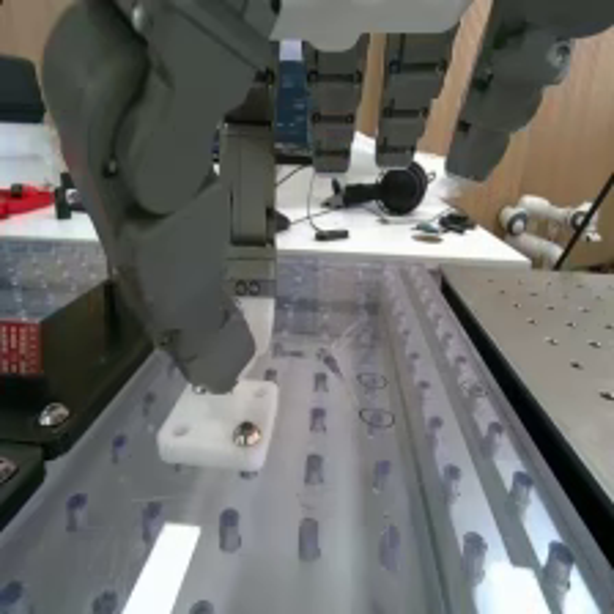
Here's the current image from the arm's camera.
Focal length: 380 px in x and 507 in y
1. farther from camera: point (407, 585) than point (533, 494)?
No
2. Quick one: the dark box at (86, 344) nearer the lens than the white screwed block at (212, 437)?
No
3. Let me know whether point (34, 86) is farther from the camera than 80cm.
Yes
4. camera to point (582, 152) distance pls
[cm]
238.1cm
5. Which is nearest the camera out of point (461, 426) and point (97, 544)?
Point (97, 544)
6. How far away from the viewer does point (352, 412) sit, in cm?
16.2cm
